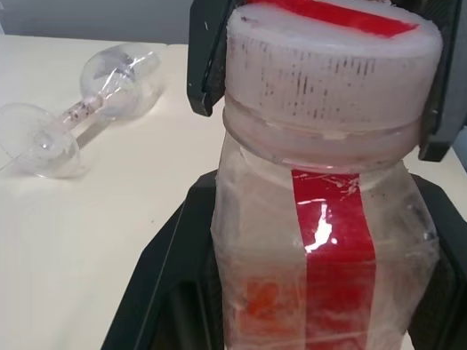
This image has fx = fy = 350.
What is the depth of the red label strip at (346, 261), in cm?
5.7
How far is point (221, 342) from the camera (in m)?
0.066
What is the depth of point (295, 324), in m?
0.062
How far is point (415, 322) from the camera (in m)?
0.066
